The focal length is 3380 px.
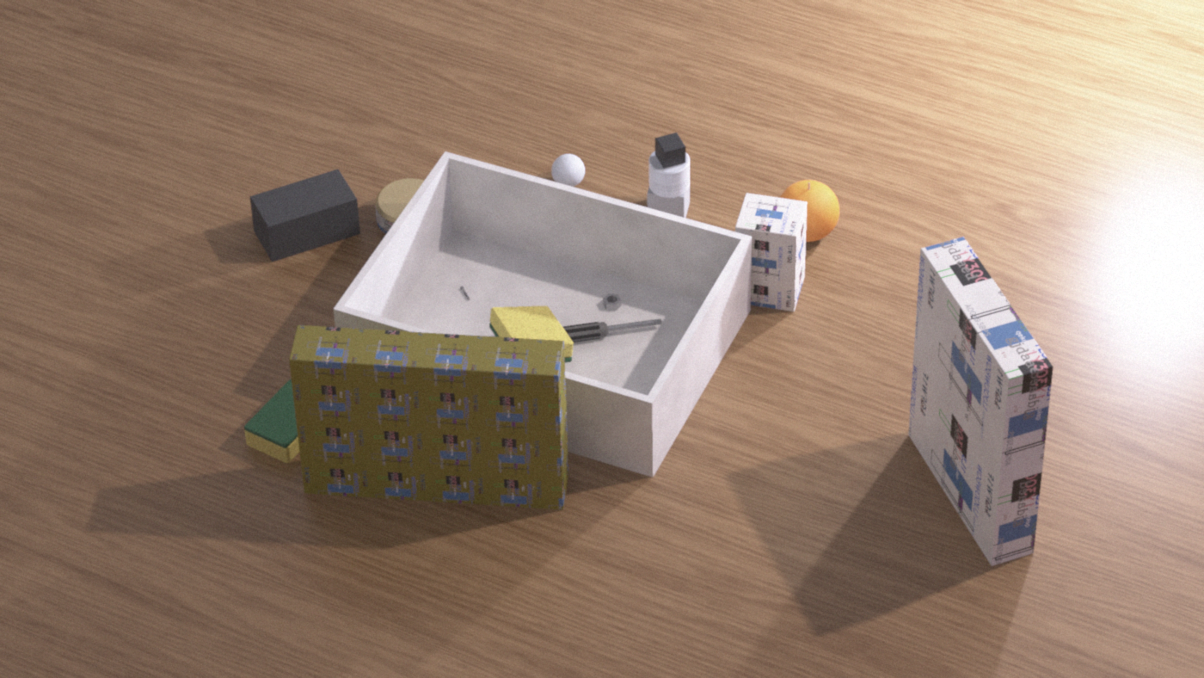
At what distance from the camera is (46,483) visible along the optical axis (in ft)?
12.741

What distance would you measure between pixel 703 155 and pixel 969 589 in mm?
788

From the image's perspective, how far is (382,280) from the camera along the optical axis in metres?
4.003

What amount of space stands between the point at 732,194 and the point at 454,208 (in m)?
0.351

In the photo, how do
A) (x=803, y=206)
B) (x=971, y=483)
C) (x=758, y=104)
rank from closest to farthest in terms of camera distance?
(x=971, y=483), (x=803, y=206), (x=758, y=104)

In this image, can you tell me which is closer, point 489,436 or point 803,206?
point 489,436

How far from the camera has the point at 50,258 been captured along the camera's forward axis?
13.641 ft

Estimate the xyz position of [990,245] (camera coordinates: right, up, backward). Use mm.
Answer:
(476, 114, -4145)

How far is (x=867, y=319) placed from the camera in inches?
159.63

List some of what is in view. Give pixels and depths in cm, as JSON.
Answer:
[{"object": "box", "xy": [775, 249], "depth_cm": 400.3}, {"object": "ball", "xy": [568, 169], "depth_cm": 420.6}]

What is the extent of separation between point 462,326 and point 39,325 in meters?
0.510

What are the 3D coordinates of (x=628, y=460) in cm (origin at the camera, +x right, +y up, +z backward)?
(3.0, -13.9, -387.2)

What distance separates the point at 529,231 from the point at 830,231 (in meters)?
0.368

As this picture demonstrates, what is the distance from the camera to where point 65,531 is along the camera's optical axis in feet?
12.562

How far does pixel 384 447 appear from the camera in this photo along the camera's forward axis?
12.458 ft

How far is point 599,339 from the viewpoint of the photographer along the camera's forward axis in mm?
4034

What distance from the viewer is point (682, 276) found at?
4066 millimetres

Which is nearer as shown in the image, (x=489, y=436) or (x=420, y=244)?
(x=489, y=436)
